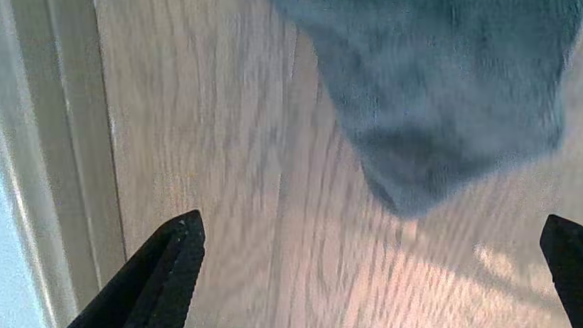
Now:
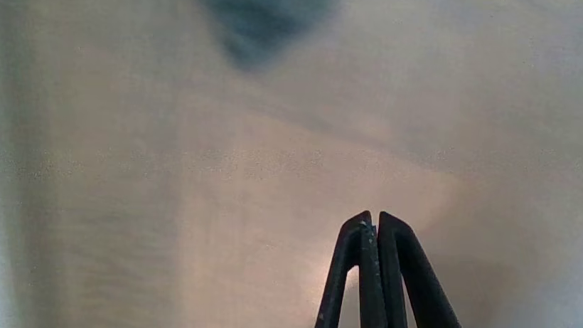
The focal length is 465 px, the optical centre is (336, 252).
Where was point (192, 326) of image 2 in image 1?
out of view
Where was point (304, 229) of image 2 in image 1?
out of view
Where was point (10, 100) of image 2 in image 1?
[79, 198]
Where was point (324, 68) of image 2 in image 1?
[511, 201]
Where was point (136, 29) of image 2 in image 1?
[244, 115]
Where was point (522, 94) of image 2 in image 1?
out of view
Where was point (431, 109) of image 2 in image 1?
out of view
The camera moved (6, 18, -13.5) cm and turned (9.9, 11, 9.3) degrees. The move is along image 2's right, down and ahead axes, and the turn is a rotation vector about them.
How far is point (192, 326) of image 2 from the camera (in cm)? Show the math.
Same point in image 1: out of view, so can't triangulate
Estimated depth ≈ 56.3 cm
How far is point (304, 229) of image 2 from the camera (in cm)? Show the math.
Same point in image 1: out of view, so can't triangulate
Estimated depth ≈ 50.8 cm
